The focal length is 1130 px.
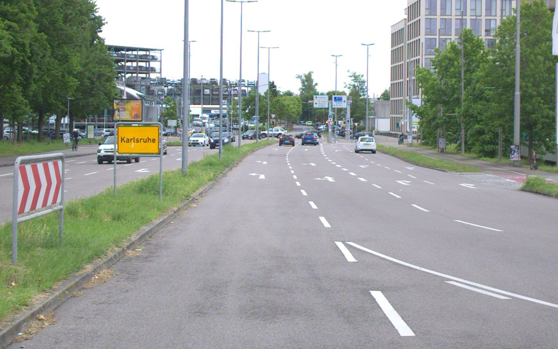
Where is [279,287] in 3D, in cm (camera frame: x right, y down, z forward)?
(1, 123, 1231)

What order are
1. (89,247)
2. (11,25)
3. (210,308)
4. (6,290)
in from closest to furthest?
(6,290)
(210,308)
(89,247)
(11,25)

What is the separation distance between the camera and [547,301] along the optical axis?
11.8 meters

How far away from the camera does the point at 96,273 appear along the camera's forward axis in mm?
12211

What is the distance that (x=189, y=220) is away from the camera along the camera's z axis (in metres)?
21.9

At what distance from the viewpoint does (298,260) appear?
15.3 meters

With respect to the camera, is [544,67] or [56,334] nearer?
[56,334]

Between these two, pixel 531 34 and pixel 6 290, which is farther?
pixel 531 34

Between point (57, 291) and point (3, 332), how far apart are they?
77.9 inches

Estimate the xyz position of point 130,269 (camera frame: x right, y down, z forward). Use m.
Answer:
(-1.79, 1.14, 13.60)

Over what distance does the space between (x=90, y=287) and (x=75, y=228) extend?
4679 mm

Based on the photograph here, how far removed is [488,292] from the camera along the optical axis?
1239 centimetres

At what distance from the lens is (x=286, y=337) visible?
9168 millimetres

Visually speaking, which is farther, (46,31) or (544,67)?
(46,31)

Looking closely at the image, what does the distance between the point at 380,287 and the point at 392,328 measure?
2.88m

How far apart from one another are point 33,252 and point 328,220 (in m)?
11.5

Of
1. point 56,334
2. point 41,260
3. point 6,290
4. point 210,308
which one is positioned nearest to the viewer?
point 56,334

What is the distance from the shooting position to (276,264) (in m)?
14.7

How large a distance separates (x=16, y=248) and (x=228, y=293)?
2.51 metres

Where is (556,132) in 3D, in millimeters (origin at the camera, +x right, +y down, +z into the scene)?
(16647, -2494, 67285)

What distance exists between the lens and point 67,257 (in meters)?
12.7

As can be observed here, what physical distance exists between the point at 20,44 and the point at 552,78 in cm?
3075

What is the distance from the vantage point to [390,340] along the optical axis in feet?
29.7
